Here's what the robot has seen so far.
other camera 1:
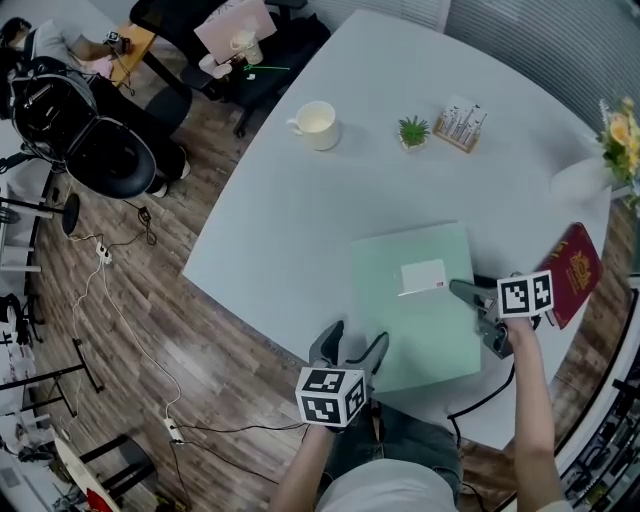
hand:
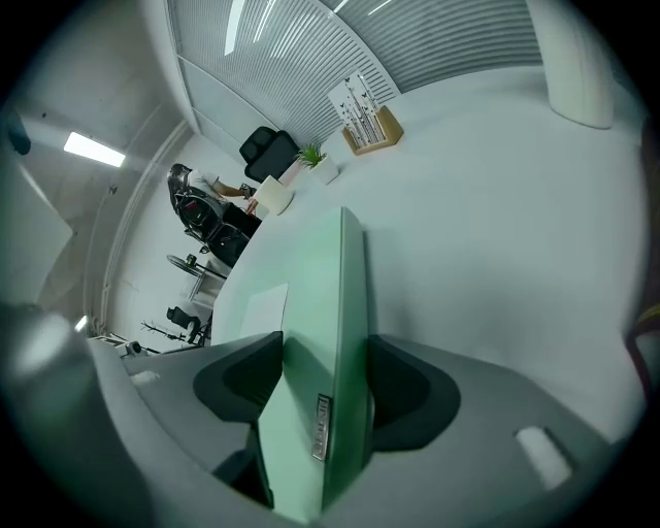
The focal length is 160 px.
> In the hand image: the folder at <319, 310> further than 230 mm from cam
no
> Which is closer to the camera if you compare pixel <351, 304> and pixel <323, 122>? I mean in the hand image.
pixel <351, 304>
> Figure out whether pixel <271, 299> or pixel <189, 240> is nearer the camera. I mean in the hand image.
pixel <271, 299>
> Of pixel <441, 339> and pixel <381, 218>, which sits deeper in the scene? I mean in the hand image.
pixel <381, 218>
